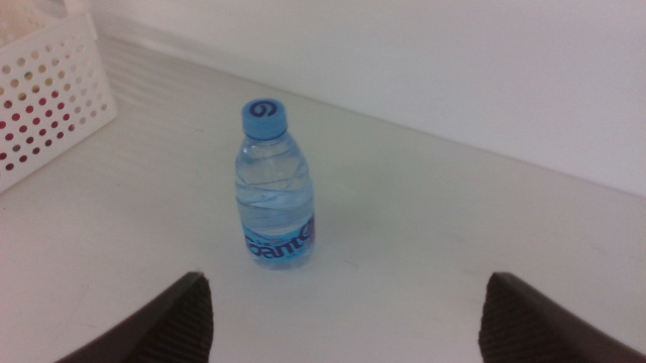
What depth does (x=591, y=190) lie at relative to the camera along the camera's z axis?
0.492 metres

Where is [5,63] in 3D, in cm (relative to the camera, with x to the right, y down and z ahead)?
(-30.1, -11.2, 43.3)

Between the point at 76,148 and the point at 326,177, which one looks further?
the point at 76,148

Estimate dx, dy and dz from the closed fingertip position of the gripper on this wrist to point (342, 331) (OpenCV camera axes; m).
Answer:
(0.010, 0.096, 0.270)

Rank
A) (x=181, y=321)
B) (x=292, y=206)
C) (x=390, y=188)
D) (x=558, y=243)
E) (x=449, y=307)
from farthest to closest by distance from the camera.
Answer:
(x=390, y=188) > (x=558, y=243) > (x=449, y=307) > (x=292, y=206) > (x=181, y=321)

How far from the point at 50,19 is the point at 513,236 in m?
0.595

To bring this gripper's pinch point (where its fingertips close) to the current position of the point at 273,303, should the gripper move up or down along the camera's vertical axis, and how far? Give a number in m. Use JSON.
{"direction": "down", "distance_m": 0.078}

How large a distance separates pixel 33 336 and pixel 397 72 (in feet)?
1.462

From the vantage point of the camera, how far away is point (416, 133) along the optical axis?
0.574m

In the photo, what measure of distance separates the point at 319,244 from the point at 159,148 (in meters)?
0.247

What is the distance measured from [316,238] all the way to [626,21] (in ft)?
1.103

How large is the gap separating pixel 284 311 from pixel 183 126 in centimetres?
30.3

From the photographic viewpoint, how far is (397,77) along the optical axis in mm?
536

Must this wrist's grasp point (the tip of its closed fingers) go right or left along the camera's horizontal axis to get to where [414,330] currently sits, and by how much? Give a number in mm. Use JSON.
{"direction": "right", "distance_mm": 70}

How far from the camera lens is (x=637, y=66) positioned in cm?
40.7

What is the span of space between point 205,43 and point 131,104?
0.442 ft

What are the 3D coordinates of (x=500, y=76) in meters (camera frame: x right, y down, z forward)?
(0.183, -0.109, 0.475)

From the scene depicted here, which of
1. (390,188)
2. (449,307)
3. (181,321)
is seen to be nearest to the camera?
(181,321)

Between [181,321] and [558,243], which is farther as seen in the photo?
[558,243]

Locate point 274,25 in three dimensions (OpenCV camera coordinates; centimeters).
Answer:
(-6.2, -19.7, 57.9)

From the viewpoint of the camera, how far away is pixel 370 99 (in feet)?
1.890

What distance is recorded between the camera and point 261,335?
1.277 ft

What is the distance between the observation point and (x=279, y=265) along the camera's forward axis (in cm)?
42.5

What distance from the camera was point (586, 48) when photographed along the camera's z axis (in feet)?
1.373

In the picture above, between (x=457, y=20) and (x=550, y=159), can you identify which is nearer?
(x=457, y=20)

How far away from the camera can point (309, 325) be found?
1.292 feet

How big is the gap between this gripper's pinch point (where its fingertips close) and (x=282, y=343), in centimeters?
28.8
